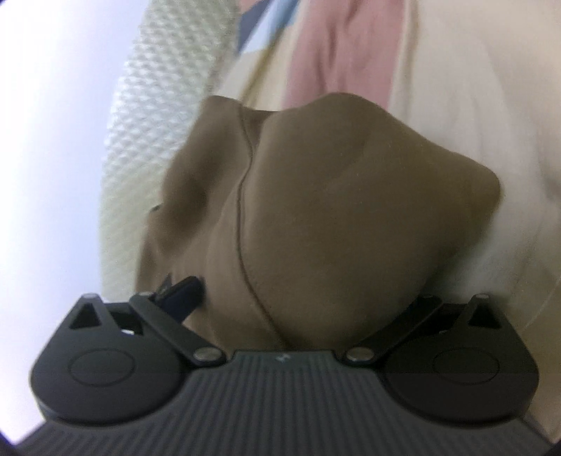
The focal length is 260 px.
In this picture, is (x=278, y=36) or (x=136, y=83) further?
(x=136, y=83)

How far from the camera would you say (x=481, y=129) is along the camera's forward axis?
0.094 metres

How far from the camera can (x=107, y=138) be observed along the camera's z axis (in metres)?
0.785

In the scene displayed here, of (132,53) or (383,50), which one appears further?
(132,53)

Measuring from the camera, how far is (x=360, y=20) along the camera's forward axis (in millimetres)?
180

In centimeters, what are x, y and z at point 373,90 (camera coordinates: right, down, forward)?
(6.5, -9.7, 17.0)

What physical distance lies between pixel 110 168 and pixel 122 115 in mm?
210

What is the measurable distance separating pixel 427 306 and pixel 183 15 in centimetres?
103.3

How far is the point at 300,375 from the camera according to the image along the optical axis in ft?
0.167

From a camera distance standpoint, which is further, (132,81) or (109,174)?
(109,174)

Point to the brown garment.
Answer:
[333,210]

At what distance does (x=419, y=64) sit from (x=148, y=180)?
0.970 m

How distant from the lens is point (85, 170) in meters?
0.853

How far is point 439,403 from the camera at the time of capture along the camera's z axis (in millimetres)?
36

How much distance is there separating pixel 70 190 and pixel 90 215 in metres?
0.156

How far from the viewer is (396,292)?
74 millimetres

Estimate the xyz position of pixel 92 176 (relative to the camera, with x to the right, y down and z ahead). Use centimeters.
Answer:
(-82.4, -18.6, 87.4)

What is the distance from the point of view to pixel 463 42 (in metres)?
0.092
